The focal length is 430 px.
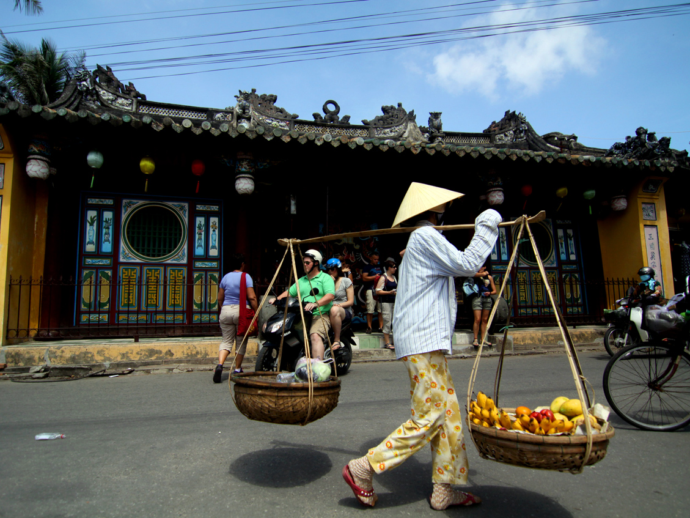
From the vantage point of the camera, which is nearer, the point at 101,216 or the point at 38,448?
the point at 38,448

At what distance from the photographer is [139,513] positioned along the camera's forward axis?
2166 millimetres

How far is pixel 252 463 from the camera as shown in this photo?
9.22ft

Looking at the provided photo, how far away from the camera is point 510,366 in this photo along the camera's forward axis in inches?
261

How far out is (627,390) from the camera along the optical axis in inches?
183

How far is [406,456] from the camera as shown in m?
2.23

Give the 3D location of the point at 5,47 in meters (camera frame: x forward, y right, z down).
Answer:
(14.68, -11.81, -7.36)

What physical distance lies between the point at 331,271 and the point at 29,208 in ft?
17.7

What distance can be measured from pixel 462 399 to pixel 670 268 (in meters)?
8.35

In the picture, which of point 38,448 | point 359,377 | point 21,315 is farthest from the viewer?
point 21,315

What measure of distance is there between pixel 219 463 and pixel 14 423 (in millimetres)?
2299

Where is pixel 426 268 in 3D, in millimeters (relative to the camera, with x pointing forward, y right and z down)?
(2418, 451, 51)

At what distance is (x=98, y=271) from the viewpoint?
26.5ft

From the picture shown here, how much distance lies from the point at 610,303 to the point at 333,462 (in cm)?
929

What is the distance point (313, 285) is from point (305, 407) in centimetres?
244

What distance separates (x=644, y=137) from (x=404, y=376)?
8.20m

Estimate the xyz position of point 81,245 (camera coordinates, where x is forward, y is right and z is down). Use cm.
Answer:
(803, -499, -25)

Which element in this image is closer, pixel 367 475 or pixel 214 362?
pixel 367 475

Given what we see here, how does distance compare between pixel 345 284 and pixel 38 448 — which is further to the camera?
pixel 345 284

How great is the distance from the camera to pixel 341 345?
5.97 metres

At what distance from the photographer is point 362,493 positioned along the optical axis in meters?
2.21

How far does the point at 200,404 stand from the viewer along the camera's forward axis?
4.37m

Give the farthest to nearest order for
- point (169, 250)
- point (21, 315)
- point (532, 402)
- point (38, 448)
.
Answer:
point (169, 250) > point (21, 315) > point (532, 402) > point (38, 448)
